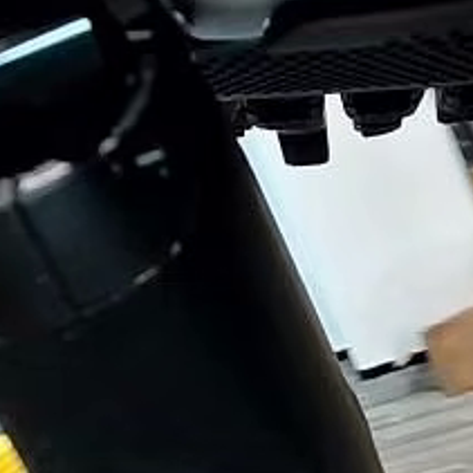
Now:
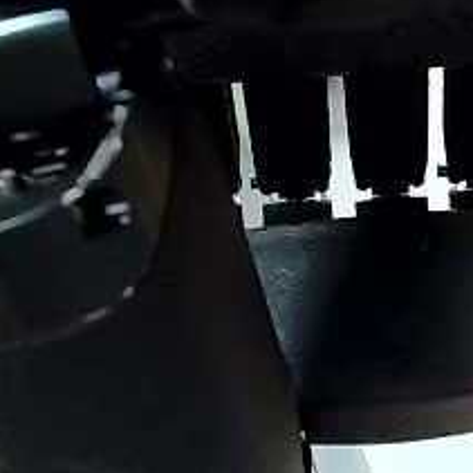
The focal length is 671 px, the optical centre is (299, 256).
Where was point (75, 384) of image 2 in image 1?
on the gripper
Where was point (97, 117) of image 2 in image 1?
on the gripper
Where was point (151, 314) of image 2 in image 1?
on the gripper
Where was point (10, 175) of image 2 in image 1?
on the gripper
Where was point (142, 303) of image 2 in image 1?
on the gripper
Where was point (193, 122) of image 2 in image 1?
on the gripper
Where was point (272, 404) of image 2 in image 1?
on the gripper
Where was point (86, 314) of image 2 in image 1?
on the gripper
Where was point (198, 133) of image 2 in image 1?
on the gripper
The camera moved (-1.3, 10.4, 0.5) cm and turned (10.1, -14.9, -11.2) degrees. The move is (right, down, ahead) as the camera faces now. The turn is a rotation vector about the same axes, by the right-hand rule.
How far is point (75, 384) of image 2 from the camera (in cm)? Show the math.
Same point in image 1: it moves with the camera, so can't triangulate
Estimated depth: about 6.5 cm
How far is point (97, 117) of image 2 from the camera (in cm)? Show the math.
Same point in image 1: it moves with the camera, so can't triangulate
Estimated depth: about 6.0 cm
